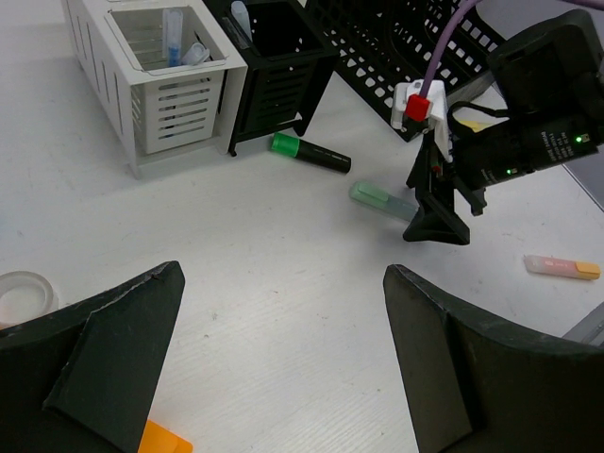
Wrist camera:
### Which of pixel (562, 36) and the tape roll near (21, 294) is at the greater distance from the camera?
The tape roll near (21, 294).

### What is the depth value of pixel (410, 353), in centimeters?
Around 11.7 centimeters.

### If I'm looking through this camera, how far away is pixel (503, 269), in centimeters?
Around 48.6 centimeters.

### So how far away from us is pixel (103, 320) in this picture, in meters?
Around 0.091 meters.

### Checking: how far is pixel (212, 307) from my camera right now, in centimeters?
Around 35.4 centimeters.

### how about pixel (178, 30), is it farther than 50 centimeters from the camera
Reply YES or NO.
NO.

